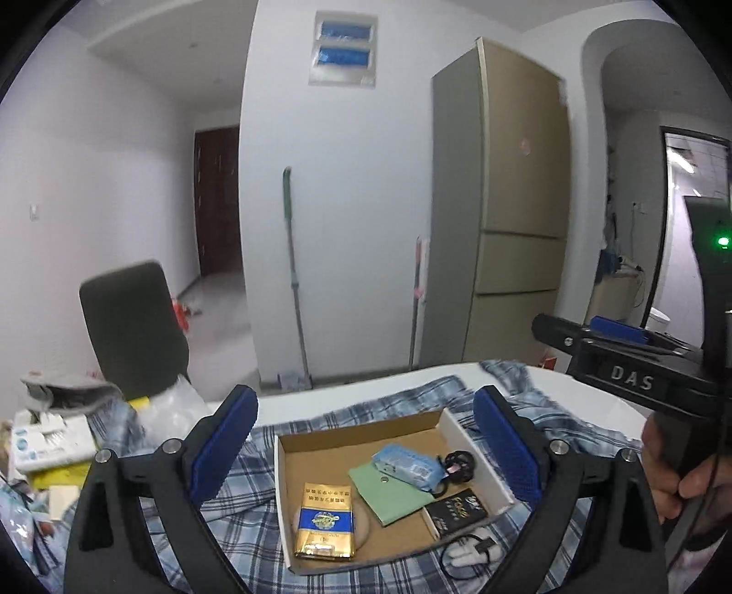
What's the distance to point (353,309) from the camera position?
1.486 meters.
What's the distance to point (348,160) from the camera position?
1.203 meters.
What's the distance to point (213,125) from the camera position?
2.893 meters.
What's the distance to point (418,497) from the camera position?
0.270 meters.
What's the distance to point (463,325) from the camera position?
1.163 meters.
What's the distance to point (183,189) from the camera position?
2.847 meters.
